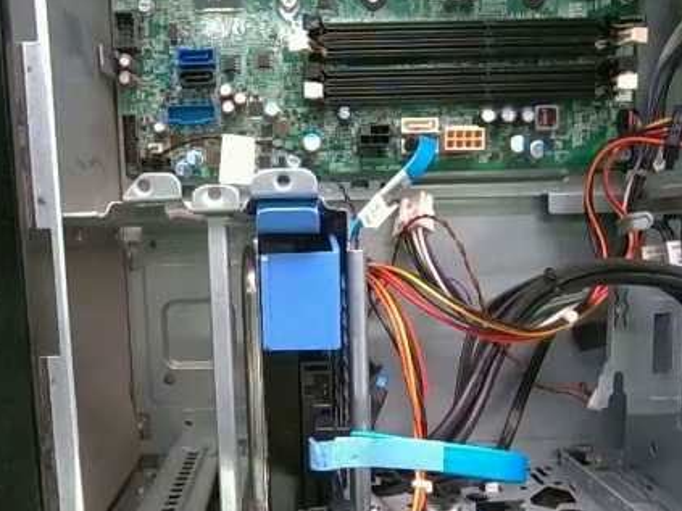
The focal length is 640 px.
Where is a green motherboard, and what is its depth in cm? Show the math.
Position in the image: (239, 10)
Endpoints: (116, 49), (632, 49)
Size in pixels = 632 - 116 = 516 px
True size: about 24.5 cm
Depth = focal length * true size / size in pixels = 640 * 24.5 / 516 = 30.4 cm
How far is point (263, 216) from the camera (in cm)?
16.8
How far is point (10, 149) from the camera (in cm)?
15.5
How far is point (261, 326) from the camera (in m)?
0.180
